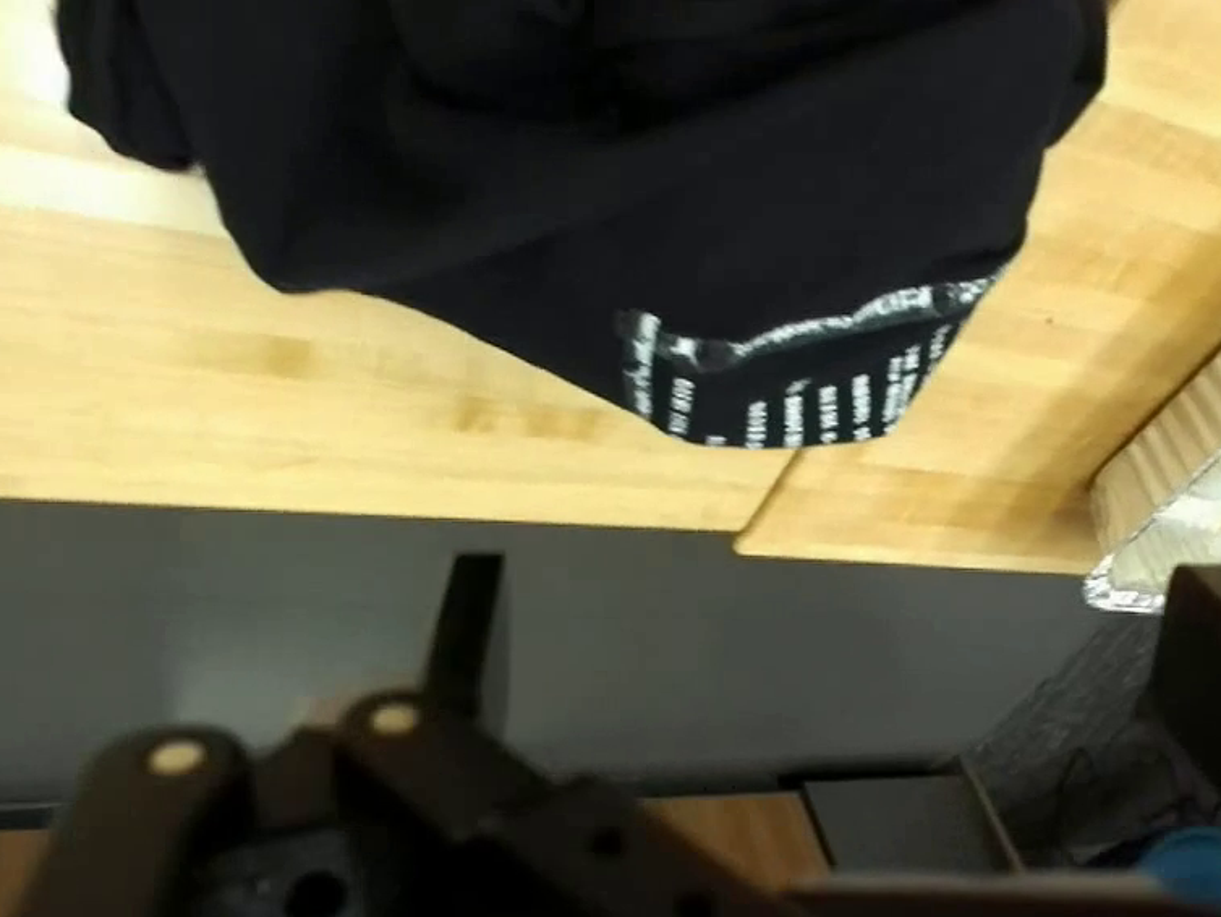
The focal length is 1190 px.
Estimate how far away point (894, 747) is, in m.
3.215
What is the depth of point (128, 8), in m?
0.385
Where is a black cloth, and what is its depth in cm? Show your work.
Location: (622, 170)
Edges: (167, 171), (1042, 171)
Size in the image = 1042 - 167 = 875 px
Physical size ~ 34.0 cm
Depth = focal length * physical size / size in the image = 1190 * 34.0 / 875 = 46.2 cm
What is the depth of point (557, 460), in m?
0.659
